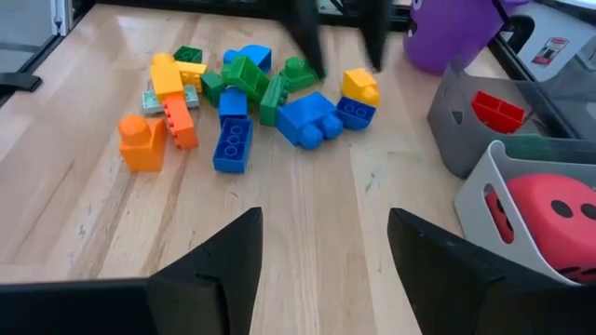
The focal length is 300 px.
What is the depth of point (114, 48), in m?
0.441
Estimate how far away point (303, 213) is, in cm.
30.3
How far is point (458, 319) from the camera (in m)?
0.067
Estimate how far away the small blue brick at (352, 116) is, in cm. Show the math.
Physical size ≈ 3.8 cm
Edges: (348, 129), (358, 101)
Size in the image = √((358 - 348)² + (129 - 101)²) = 30 px
Distance from the camera = focal length × physical size / size in the image = 300 × 3.8 / 30 = 38.0 cm
